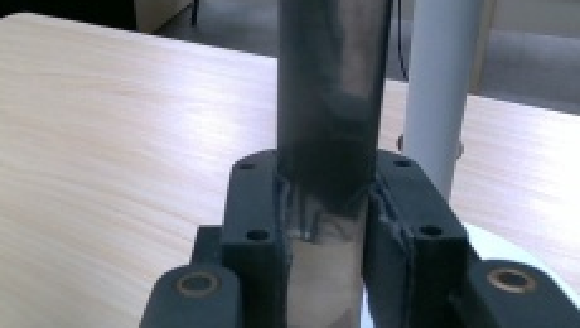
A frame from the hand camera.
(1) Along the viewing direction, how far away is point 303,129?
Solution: approx. 9.2 cm
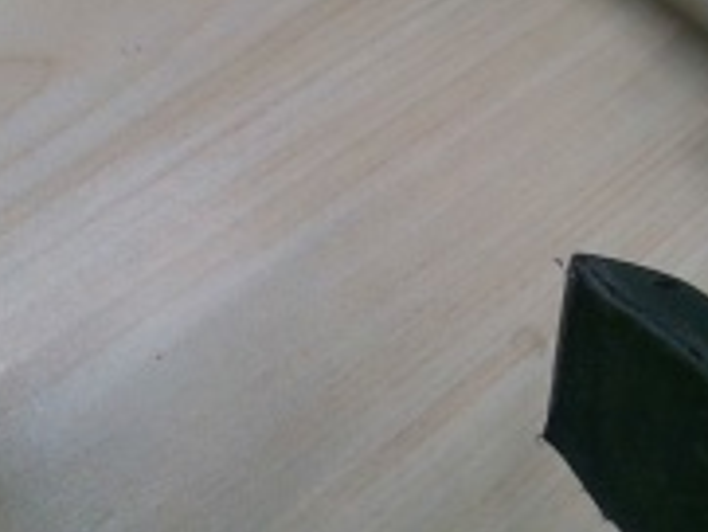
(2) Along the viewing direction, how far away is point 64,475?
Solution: approx. 11.5 cm
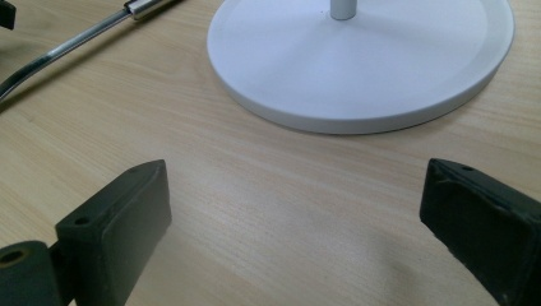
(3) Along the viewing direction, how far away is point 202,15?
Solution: approx. 25.7 cm
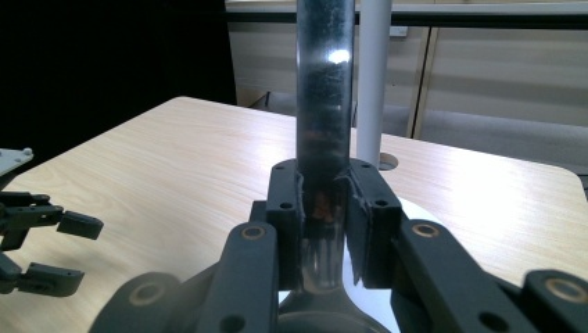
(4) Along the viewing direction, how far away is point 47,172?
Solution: approx. 52.0 cm
